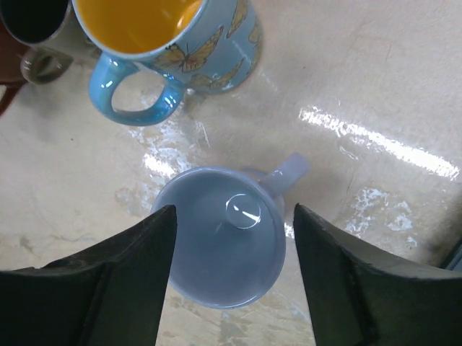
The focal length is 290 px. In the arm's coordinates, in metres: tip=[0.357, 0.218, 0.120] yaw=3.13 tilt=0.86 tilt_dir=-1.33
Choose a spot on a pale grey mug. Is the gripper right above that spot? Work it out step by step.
Pale grey mug: pixel (229, 245)
Spot straight below the gripper: (269, 191)
Error right in the picture ≈ -0.023 m
Error up in the picture ≈ -0.038 m
Picture right, in the arm's axes = (cos(yaw), sin(yaw)) = (cos(3.13), sin(3.13)) = (-1.000, 0.012)
Picture up, in the arm's axes = (-sin(yaw), cos(yaw)) = (-0.012, -1.000)
Move = error right * picture right + error up * picture up = -0.023 * (-1.000, 0.012) + (-0.038) * (-0.012, -1.000) = (0.023, 0.038) m
New position = tip + move = (0.357, 0.218) + (0.023, 0.038) = (0.380, 0.256) m
Length of the move = sqrt(0.023^2 + 0.038^2) = 0.044 m
Lined up (within 0.02 m)? 0.044 >= 0.02, so no
